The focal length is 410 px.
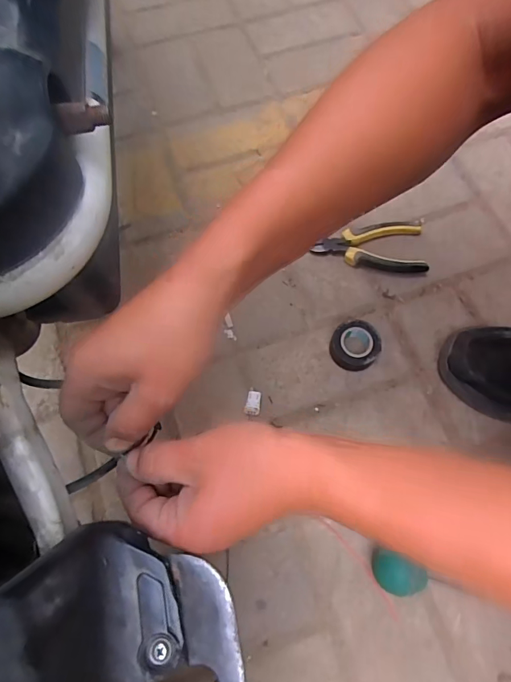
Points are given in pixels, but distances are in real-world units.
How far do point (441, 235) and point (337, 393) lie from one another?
272 mm

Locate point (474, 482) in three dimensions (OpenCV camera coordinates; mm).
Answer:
(109, 71, 203)

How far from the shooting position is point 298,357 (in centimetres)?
50.4

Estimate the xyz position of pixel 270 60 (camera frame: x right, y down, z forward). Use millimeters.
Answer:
(24, -472, 684)

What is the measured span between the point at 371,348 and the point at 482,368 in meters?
0.119

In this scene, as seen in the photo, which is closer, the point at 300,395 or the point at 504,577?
the point at 504,577

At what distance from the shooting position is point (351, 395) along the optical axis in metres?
0.485

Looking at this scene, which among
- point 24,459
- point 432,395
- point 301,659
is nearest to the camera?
point 24,459

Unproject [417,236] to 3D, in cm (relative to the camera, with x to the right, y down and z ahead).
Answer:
(22.4, -14.4, 56.0)

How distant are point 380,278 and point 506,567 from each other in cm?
40.7

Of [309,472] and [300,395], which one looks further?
[300,395]

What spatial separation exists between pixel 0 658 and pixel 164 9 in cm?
93.3

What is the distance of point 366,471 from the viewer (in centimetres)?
21.5

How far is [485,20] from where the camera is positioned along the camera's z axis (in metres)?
0.216

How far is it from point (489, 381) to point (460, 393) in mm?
42

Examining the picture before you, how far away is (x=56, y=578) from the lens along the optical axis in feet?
0.547

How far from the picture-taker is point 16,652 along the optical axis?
0.470 ft

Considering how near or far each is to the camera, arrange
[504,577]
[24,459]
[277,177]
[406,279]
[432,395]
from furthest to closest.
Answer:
1. [406,279]
2. [432,395]
3. [277,177]
4. [24,459]
5. [504,577]

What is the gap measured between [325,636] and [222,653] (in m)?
0.260

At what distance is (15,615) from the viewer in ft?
0.481

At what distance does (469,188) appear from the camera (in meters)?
0.592

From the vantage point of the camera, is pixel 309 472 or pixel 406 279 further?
pixel 406 279

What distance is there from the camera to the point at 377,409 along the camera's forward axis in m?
0.478
